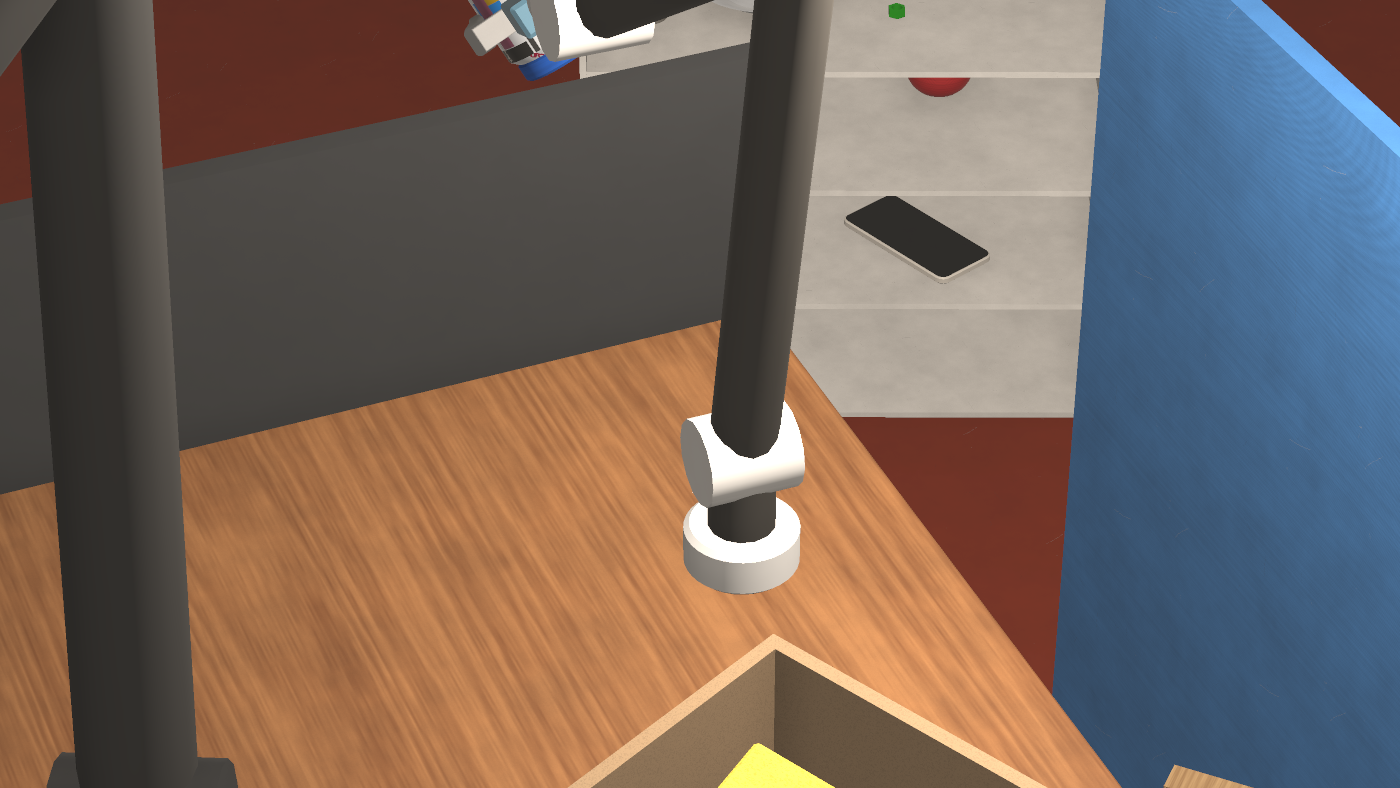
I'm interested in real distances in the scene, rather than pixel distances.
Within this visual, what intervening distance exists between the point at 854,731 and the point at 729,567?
0.258 m

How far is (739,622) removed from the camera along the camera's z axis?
94.66 inches

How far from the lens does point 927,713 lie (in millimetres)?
2329

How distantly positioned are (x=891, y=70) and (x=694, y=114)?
3.060ft

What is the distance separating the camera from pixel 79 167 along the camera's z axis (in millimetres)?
1829

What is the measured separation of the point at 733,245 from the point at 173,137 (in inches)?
80.52

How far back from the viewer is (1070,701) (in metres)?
3.073

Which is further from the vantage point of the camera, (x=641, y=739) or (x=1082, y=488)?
(x=1082, y=488)

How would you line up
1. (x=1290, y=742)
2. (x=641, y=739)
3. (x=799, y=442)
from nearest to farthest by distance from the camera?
1. (x=641, y=739)
2. (x=799, y=442)
3. (x=1290, y=742)

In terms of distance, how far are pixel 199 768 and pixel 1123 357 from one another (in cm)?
103.5

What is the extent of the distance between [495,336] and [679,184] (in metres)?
0.177

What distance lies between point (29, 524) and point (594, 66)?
113.9 centimetres

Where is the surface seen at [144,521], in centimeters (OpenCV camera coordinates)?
(-30.2, 6.9, 192.3)

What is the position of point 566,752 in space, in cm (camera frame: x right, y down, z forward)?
(-8.7, 23.3, 229.9)

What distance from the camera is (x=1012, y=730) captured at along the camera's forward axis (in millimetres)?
2316

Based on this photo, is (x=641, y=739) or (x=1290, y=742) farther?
(x=1290, y=742)

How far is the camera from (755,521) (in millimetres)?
2409

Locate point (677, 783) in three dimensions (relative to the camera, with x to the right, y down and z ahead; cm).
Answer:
(-1.4, 24.0, 217.1)

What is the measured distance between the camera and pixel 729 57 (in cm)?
256.5

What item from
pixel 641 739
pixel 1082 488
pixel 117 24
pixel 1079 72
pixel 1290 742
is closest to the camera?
pixel 117 24

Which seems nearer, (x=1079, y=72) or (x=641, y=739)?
(x=641, y=739)

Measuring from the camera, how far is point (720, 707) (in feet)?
7.134

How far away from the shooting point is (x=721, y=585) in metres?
2.422
